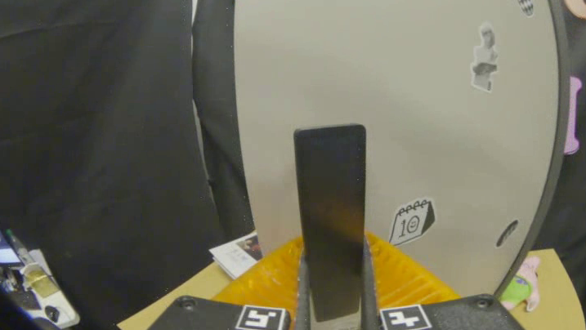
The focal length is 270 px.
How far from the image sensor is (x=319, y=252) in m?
0.110

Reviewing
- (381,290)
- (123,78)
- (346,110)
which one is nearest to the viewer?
(381,290)

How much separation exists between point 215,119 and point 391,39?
3.089 ft

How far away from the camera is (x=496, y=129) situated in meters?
0.121

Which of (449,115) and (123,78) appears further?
(123,78)

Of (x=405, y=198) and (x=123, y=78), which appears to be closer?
(x=405, y=198)

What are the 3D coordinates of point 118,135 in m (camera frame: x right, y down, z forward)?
(-0.606, -0.097, 0.774)

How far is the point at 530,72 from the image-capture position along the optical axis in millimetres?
108

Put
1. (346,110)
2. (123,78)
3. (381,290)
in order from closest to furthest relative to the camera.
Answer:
(381,290) → (346,110) → (123,78)

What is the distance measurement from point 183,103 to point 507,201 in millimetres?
1034

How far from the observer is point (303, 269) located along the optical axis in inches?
4.13

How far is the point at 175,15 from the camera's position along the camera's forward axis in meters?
0.820

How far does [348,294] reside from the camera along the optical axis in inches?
4.66

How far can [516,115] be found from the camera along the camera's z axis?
0.388 ft

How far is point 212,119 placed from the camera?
3.219 feet

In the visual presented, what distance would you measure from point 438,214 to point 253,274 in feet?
0.355

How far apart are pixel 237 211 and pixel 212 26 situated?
0.839m

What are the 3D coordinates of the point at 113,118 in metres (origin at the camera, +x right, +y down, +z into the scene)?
(-0.621, -0.157, 0.751)

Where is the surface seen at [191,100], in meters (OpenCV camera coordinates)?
(-0.406, -0.280, 0.974)

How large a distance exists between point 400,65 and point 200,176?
1.032m

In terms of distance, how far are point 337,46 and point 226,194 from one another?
1.013 m

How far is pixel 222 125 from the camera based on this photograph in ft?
3.167
